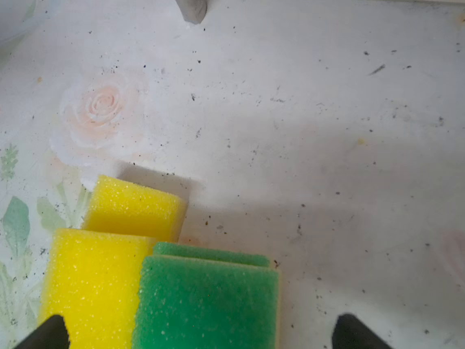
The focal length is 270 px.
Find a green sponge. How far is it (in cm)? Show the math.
Pixel: (206, 319)
Edges: (135, 329), (276, 334)
Apparent size = √((276 − 135)² + (334 − 329)²) = 141 px
Real size ≈ 6.9 cm
Depth = focal length × real size / apparent size = 270 × 6.9 / 141 = 13.2 cm
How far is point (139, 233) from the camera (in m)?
0.19
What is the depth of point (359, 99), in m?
0.19
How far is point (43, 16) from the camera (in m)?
0.30
